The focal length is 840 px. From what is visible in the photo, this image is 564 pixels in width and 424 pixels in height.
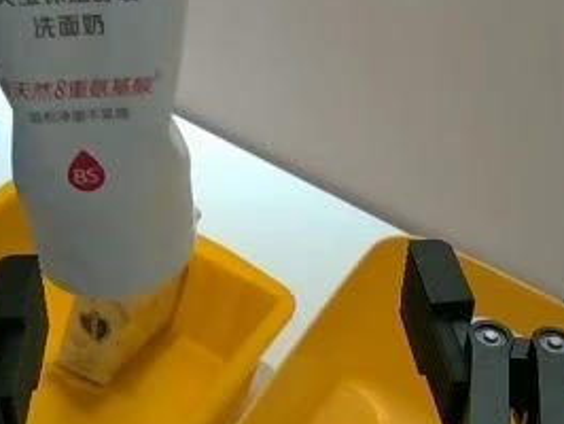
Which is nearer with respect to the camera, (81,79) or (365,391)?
(81,79)

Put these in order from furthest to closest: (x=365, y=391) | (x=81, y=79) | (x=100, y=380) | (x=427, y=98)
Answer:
(x=427, y=98) > (x=365, y=391) > (x=100, y=380) > (x=81, y=79)

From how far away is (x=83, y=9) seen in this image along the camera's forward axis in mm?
173

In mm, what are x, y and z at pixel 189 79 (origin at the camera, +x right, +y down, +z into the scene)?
(-79, -113, 704)

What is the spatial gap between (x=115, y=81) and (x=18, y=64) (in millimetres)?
22

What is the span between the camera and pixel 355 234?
657 millimetres

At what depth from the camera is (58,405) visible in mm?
455

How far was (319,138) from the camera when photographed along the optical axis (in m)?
0.671

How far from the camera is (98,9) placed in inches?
6.84

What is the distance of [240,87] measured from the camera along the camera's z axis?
2.239 feet

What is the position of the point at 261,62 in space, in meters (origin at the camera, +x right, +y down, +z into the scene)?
(-0.017, -0.118, 0.659)

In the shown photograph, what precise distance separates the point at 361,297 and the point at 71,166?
291 mm

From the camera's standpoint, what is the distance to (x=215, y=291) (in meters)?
0.486

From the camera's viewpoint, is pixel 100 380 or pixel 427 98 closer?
pixel 100 380

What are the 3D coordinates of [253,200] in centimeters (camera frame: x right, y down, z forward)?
(-2.4, -0.9, 65.4)

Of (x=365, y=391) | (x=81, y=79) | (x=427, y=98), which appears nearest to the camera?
(x=81, y=79)

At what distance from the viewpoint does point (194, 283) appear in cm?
49.1

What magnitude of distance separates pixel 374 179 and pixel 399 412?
21.0cm

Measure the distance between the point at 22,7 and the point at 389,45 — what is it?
45.8 centimetres

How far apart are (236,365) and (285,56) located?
0.288 metres

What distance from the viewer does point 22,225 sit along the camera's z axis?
1.591 ft

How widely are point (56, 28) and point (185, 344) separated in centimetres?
35.9
